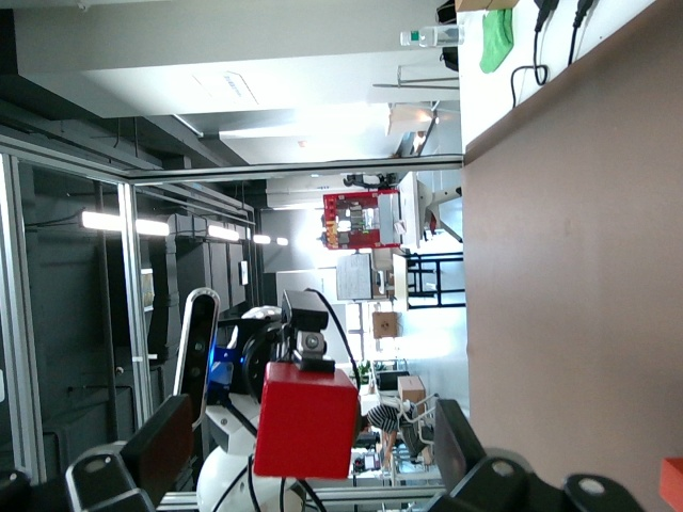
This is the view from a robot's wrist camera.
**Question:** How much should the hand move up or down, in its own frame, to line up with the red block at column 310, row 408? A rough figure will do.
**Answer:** Down: 5 centimetres.

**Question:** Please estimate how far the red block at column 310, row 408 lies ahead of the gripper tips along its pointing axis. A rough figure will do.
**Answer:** 10 centimetres.

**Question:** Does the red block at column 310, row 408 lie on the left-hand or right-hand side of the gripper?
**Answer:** Left.

